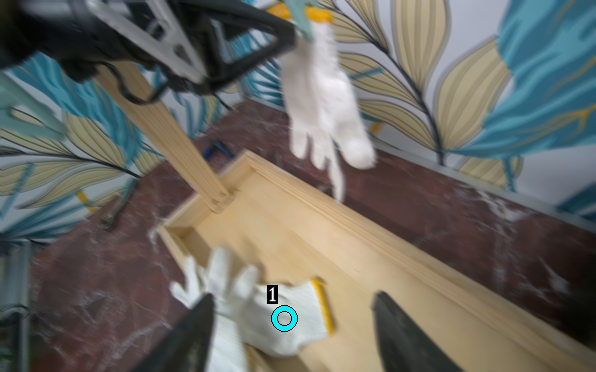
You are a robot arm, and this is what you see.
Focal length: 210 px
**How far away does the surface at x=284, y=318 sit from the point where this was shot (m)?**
0.290m

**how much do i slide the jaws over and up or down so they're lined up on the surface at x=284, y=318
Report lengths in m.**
0.014m to the left; 0.199m down

